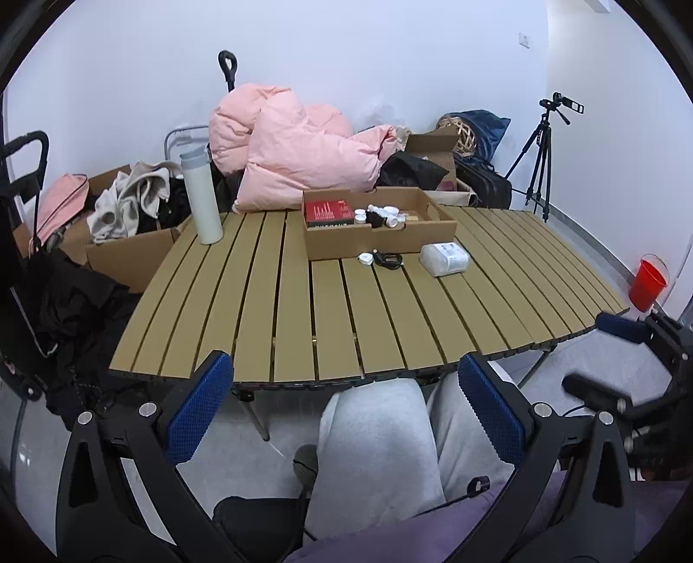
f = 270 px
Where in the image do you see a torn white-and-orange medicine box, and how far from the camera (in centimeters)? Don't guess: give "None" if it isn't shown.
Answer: None
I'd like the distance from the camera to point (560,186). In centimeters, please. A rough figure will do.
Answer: About 173 cm.
